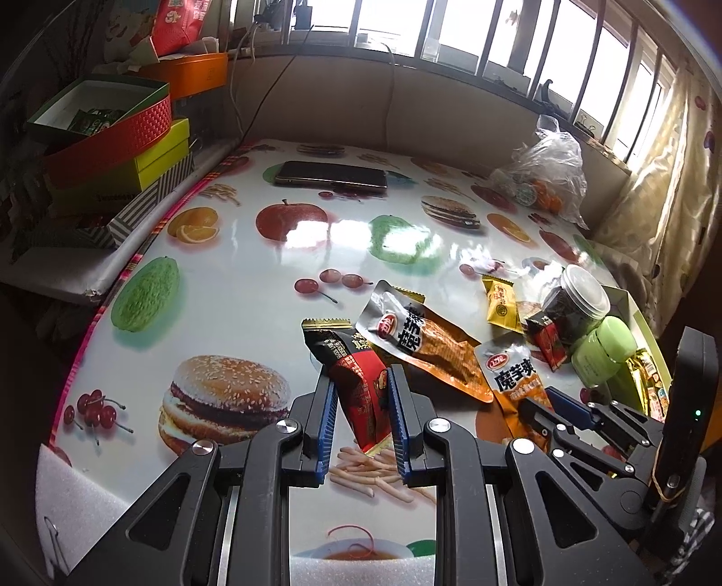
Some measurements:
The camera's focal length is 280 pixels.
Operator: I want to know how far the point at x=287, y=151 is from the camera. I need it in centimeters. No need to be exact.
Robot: 45 centimeters or so.
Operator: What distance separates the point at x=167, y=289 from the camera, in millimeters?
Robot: The point at x=167, y=289 sits about 210 millimeters away.
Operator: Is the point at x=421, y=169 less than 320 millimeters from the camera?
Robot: No
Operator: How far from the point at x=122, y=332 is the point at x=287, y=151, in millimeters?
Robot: The distance is about 415 millimeters.
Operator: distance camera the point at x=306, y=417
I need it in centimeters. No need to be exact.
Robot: Looks like 8 centimeters.
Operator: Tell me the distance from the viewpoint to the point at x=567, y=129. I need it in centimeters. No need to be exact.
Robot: 44 centimeters or so.
